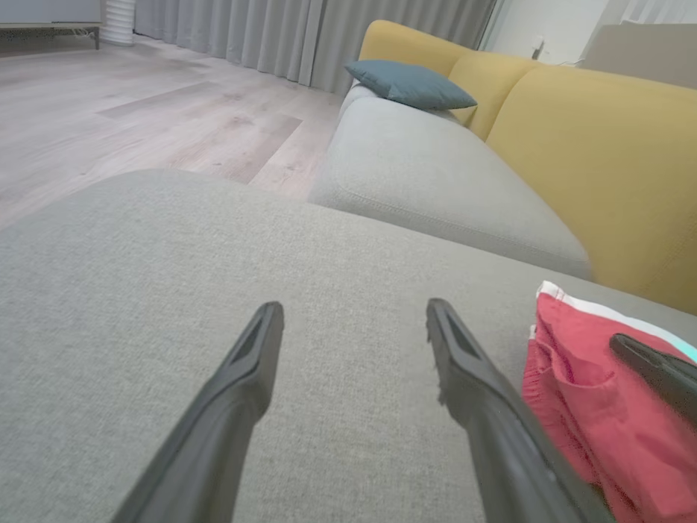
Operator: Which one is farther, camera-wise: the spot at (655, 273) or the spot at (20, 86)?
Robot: The spot at (20, 86).
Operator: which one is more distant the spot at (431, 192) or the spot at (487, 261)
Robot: The spot at (431, 192).
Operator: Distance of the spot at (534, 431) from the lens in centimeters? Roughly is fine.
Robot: 6 centimeters.
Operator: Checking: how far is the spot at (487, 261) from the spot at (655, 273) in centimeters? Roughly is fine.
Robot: 42 centimeters.
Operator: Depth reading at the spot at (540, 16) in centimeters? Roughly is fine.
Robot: 213 centimeters.
